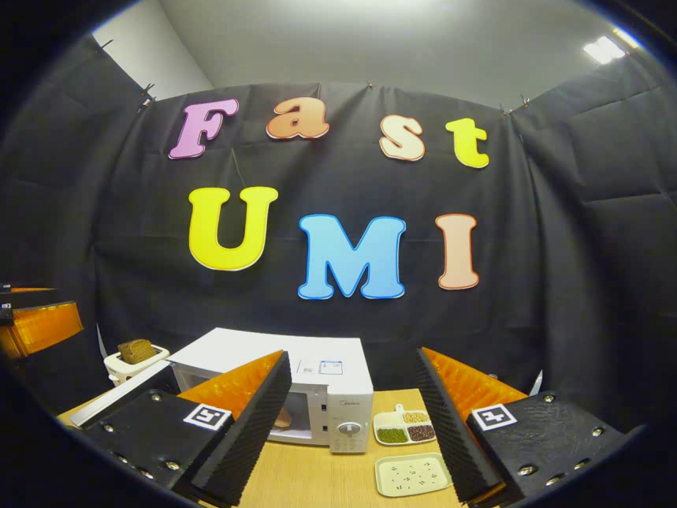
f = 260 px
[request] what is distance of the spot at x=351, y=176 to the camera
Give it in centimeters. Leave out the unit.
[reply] 80.8
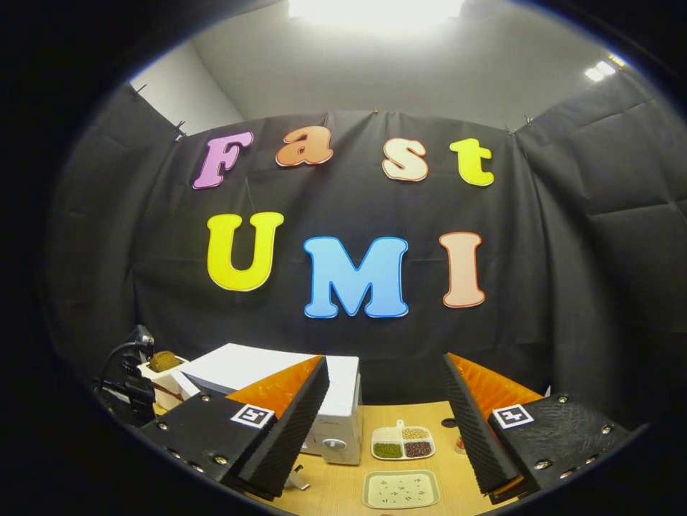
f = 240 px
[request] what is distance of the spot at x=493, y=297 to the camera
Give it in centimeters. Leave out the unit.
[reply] 68.1
